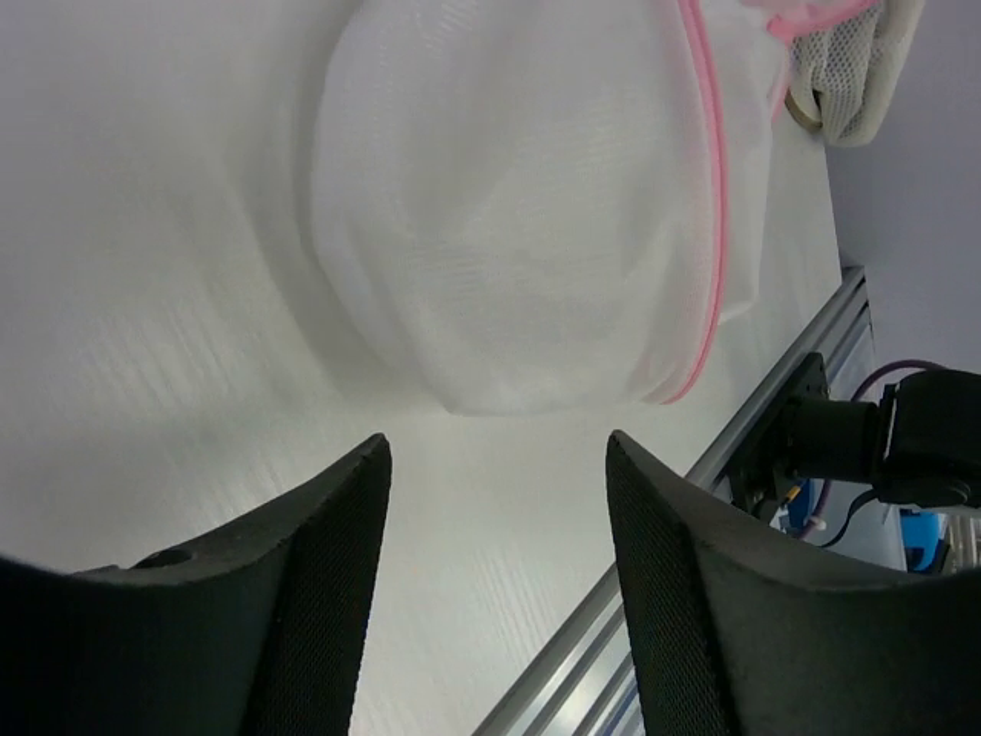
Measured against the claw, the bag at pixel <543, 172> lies right.
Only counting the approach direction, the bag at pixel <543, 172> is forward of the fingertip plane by 73 mm.
